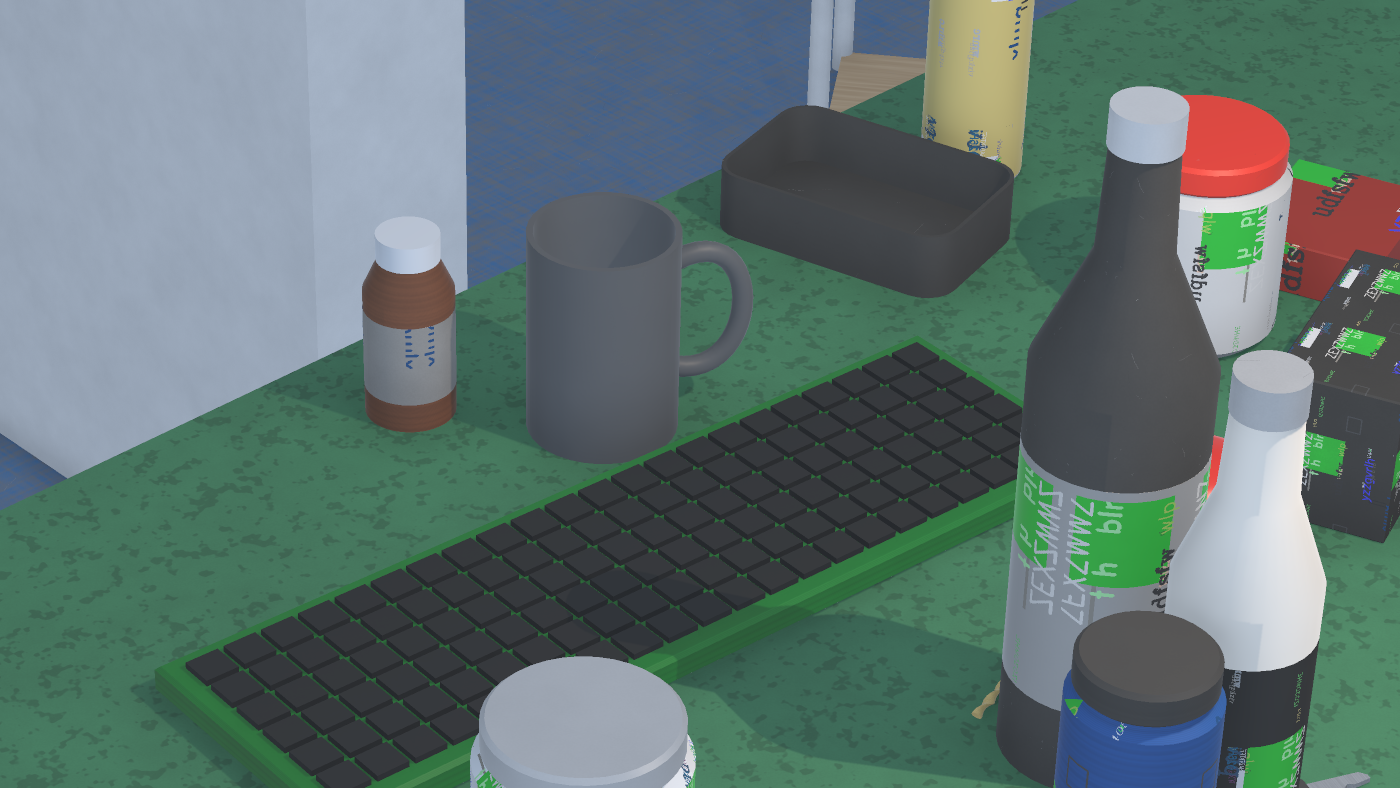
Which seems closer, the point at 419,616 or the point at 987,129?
the point at 419,616

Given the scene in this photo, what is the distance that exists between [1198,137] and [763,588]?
336 mm

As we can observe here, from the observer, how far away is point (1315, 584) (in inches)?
57.32

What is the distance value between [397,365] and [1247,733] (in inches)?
18.90

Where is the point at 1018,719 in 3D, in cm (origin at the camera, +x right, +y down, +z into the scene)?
(13.1, 13.4, 157.8)

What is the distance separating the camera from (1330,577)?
1711 mm

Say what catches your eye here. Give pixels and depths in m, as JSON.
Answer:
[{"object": "tray", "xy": [866, 200], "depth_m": 1.977}]

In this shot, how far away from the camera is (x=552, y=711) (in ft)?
4.73

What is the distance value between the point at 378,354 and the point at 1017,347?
0.32 metres

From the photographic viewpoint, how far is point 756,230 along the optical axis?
1938mm

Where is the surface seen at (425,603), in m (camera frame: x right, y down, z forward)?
(-0.118, 0.090, 1.649)

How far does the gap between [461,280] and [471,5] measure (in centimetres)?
105.3

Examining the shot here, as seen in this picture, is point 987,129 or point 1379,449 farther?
point 987,129

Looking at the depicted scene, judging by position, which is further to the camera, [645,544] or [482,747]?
[645,544]

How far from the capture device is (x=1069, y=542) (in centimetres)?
151.5

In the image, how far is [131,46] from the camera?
2864 millimetres

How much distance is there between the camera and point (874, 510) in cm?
171.9

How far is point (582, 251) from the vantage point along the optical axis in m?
1.79
